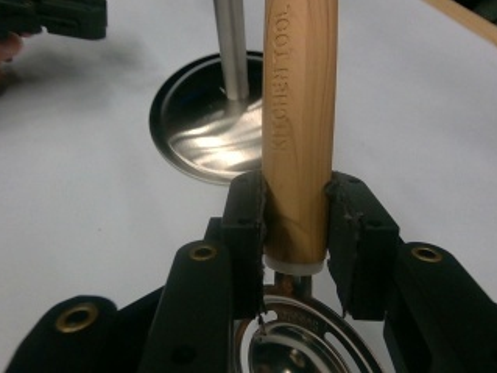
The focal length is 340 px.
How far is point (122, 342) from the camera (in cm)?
6.2
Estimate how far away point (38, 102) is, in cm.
29.2
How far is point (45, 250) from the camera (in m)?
0.223
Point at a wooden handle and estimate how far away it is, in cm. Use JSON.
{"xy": [301, 17], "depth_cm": 9.1}
